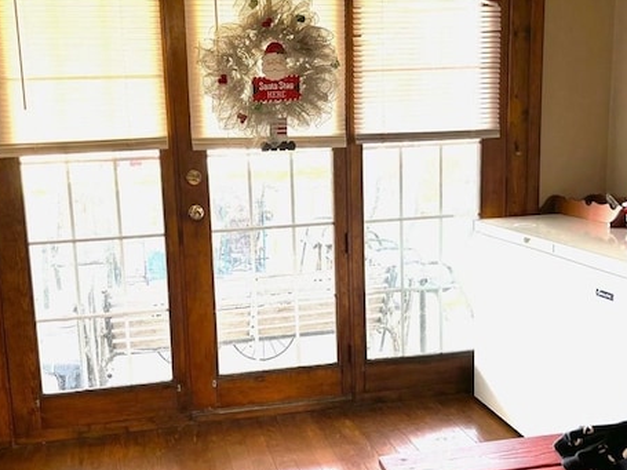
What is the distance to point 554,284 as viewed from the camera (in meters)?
2.54

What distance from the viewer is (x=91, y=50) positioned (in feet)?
8.61

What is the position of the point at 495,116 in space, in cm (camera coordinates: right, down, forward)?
(80, -52, 307)

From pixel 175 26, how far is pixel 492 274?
5.46ft

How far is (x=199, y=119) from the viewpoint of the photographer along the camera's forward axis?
2777 mm

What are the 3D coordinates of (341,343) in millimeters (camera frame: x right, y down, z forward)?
(123, 494, 3128)

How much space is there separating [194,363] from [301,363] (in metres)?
0.48

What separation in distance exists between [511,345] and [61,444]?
193 cm

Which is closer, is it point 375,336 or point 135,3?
point 135,3

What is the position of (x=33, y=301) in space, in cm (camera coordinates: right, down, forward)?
(-116, 28, 277)

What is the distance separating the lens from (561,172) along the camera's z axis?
3.20 metres

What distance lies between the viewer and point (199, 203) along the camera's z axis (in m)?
2.85

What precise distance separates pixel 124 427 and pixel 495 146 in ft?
6.73

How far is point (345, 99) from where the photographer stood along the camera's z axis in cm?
291

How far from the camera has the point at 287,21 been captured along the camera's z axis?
2727mm

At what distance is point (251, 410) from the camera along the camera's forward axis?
305 centimetres

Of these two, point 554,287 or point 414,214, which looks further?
point 414,214

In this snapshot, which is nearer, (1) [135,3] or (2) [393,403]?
(1) [135,3]

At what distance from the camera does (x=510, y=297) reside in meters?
2.84

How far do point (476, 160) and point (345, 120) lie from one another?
645mm

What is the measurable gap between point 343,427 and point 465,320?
782 millimetres
